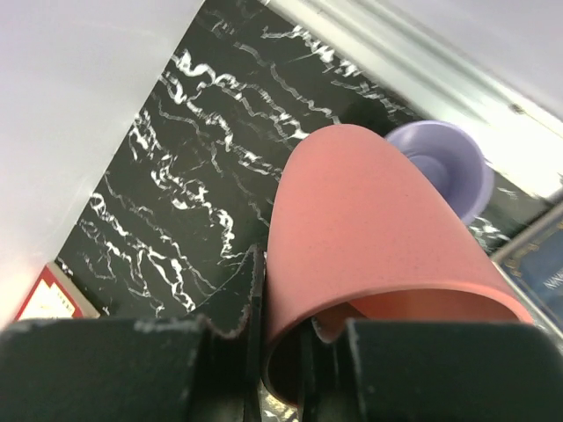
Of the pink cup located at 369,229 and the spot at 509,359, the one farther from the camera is the pink cup located at 369,229.
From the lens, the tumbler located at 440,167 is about 36.1 centimetres away.
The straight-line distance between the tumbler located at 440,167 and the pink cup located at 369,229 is 30.3 centimetres.
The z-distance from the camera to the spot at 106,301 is 54.4 centimetres.
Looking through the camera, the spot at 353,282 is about 8.4 centimetres away.
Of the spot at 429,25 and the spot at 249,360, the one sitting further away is the spot at 429,25.
